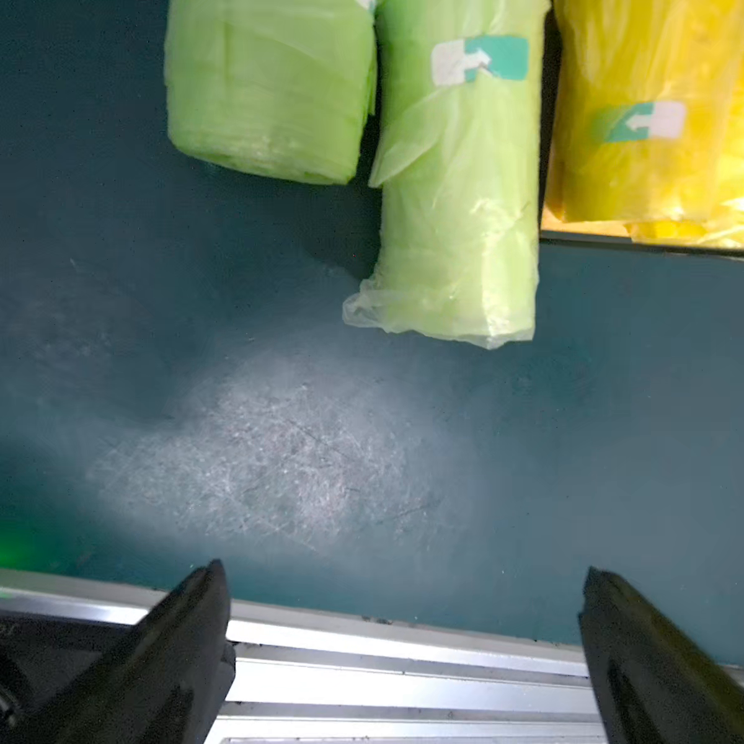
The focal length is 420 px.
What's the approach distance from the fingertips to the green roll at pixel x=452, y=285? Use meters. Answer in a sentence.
The along-axis distance from the fingertips to the green roll at pixel x=452, y=285 works out to 0.062 m.
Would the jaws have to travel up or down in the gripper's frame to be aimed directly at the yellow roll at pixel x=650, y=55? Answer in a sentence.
To aim directly at the yellow roll at pixel x=650, y=55, the end effector must shift, in its own frame, up.
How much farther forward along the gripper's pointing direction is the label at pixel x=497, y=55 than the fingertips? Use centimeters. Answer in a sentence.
Only counting the approach direction, the label at pixel x=497, y=55 is forward of the fingertip plane by 7.2 cm.
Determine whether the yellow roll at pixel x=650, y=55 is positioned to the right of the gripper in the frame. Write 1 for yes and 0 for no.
1
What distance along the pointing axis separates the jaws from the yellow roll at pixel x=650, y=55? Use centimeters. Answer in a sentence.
The fingertips would draw level with the yellow roll at pixel x=650, y=55 after a forward move of 8.4 cm.
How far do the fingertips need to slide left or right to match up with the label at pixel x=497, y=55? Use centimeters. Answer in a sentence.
The arm's lateral step to align the jaws with the label at pixel x=497, y=55 is 2.4 cm to the right.
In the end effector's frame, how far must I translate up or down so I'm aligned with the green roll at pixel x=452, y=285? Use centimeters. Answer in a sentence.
In the gripper frame, the vertical correction needed to align with the green roll at pixel x=452, y=285 is 4.9 cm up.
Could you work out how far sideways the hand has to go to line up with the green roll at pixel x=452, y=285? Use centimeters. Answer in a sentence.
With respect to the gripper tips, the lateral displacement of the green roll at pixel x=452, y=285 is 1.4 cm to the right.
